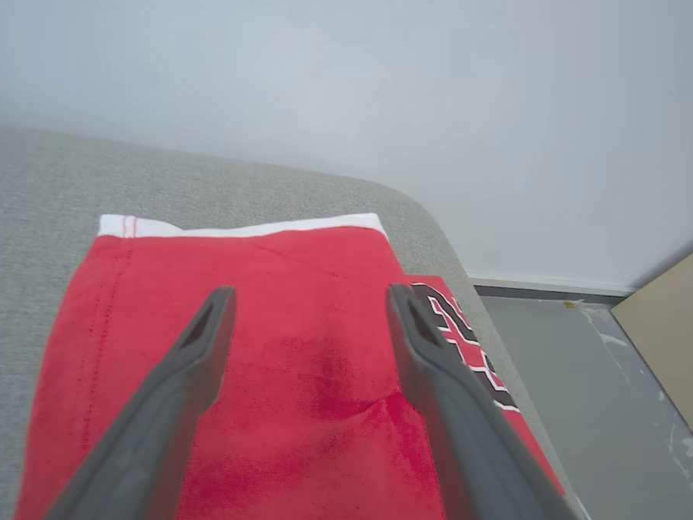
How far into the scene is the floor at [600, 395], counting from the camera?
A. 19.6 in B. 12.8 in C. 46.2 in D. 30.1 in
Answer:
D
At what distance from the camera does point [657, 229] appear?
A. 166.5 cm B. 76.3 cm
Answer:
B
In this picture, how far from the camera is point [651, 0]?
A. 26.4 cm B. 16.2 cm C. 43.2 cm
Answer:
C
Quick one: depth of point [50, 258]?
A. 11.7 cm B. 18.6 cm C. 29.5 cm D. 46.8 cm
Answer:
B
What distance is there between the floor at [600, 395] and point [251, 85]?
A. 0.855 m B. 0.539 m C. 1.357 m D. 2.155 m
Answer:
A
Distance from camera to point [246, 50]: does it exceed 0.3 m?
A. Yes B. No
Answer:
A
